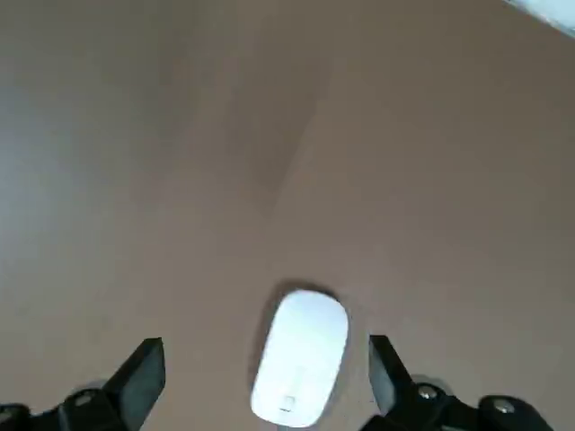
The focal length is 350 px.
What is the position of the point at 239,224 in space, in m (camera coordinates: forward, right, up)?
(0.266, -0.038, -0.006)

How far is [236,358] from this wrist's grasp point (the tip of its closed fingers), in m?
0.14

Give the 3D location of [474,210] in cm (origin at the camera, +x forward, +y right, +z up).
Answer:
(27.1, 14.6, 0.5)

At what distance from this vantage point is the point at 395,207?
0.27 meters

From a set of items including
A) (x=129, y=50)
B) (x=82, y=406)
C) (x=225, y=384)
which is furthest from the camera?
(x=225, y=384)

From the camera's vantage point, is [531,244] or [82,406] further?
[531,244]

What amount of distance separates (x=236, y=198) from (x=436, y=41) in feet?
0.63

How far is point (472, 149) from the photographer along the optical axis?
0.27m

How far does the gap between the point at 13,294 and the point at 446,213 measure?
34.0 cm

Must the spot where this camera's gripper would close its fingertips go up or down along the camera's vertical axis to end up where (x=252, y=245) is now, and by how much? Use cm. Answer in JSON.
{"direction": "up", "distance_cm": 3.3}

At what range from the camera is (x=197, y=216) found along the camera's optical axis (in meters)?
0.27

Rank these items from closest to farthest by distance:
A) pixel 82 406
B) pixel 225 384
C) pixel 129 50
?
pixel 82 406
pixel 129 50
pixel 225 384

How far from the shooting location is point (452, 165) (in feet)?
0.88

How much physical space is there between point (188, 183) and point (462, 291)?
23.1cm

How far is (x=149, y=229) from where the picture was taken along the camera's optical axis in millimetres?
265

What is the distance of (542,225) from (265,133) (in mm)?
230

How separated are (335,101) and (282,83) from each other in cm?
4.2

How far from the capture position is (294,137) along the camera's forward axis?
0.26 meters

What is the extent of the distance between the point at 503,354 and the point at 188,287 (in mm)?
259

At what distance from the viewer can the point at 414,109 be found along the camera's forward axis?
264 mm

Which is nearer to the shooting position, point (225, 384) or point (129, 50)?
point (129, 50)

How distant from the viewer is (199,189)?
26.3 cm

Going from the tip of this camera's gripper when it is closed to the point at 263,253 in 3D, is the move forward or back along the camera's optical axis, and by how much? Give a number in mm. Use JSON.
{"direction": "forward", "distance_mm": 113}

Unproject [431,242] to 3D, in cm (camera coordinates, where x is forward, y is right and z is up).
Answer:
(27.2, 11.2, -2.0)

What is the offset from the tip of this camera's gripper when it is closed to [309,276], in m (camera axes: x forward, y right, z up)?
(0.116, 0.025, 0.009)

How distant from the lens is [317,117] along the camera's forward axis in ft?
0.86
